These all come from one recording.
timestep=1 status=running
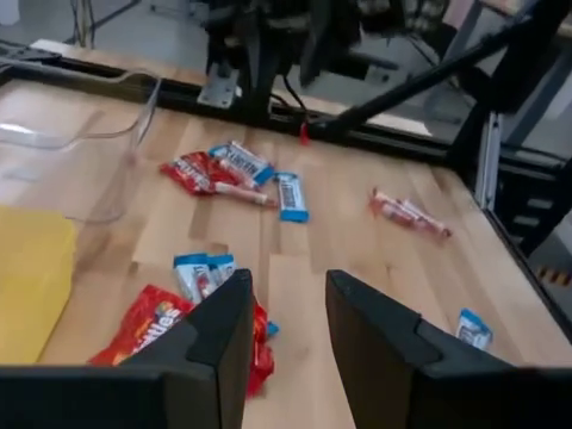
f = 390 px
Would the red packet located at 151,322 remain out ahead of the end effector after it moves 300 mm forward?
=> No.
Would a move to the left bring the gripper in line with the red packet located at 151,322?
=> Yes.
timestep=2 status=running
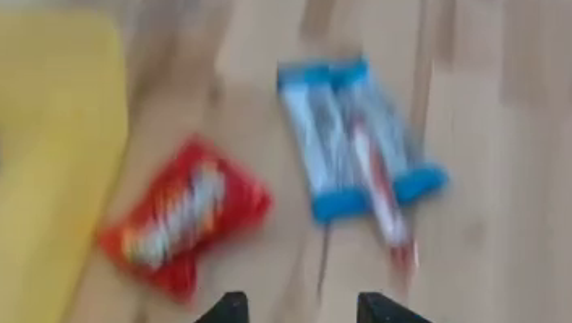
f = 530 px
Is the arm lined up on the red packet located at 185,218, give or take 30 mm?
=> No.
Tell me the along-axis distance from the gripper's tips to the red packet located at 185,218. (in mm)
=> About 152 mm.
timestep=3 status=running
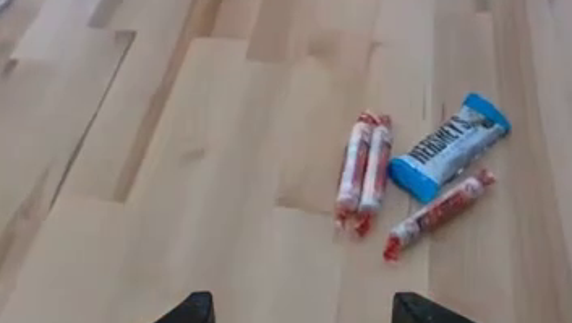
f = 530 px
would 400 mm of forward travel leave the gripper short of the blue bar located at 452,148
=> No.
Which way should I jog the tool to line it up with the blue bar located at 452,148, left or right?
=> Right.
